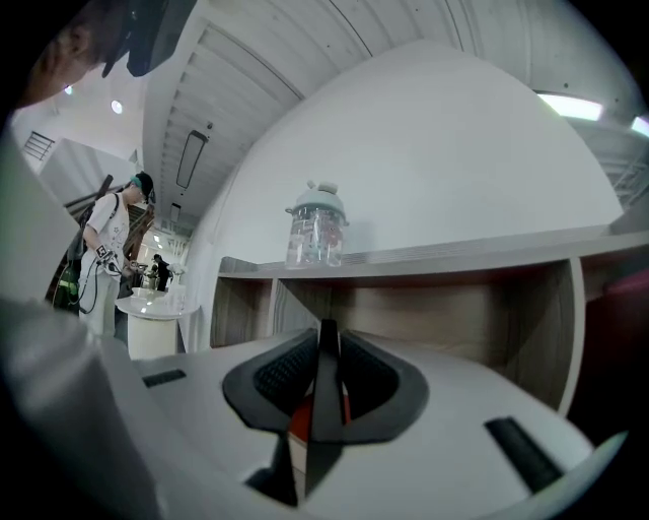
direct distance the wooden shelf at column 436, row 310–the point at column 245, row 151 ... 233.6 centimeters.
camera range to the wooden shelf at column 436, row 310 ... 18.9 centimeters.
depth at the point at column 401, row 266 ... 11.7 centimeters.
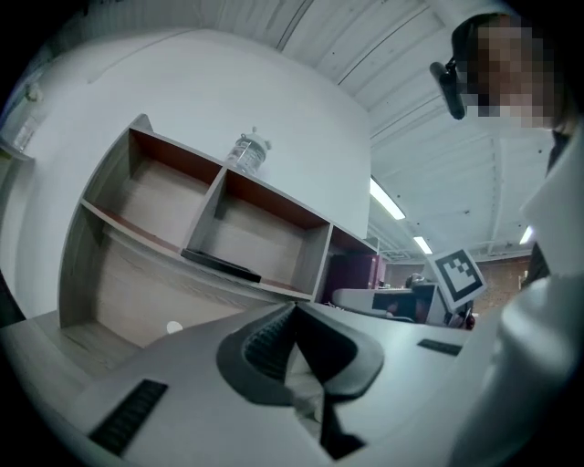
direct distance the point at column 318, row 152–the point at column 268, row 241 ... 47.6 centimeters.
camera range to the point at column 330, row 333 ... 6.6 centimeters.
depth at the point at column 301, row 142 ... 54.8 centimeters.
